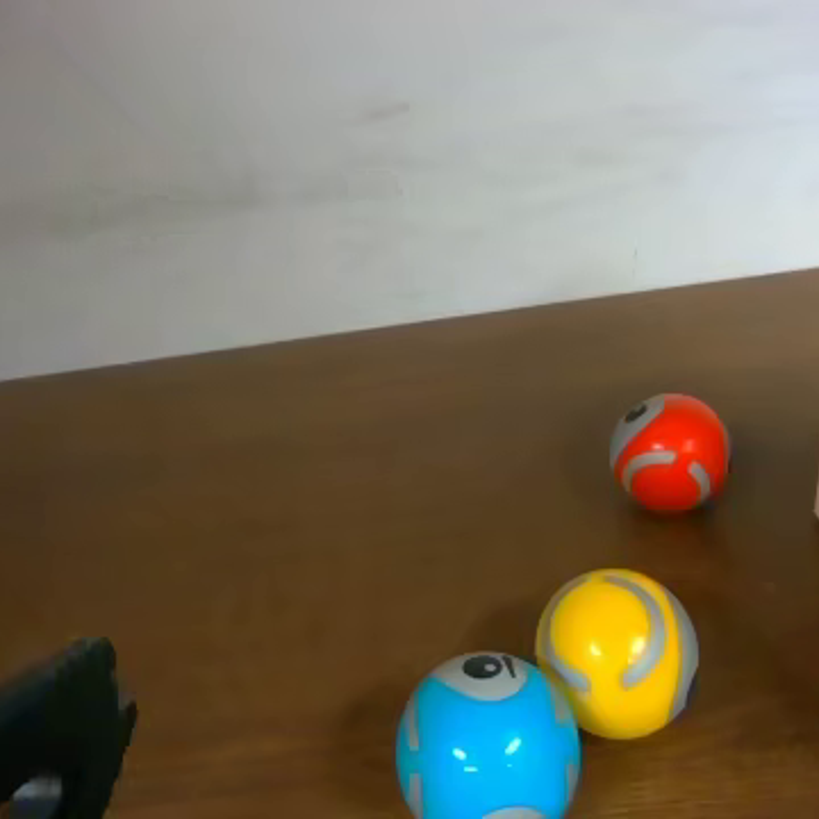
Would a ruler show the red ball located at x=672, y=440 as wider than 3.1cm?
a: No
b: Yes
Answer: b
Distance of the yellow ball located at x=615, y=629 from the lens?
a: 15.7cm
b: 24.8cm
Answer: b
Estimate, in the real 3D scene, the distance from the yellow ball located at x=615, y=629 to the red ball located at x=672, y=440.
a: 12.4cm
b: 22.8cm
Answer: a
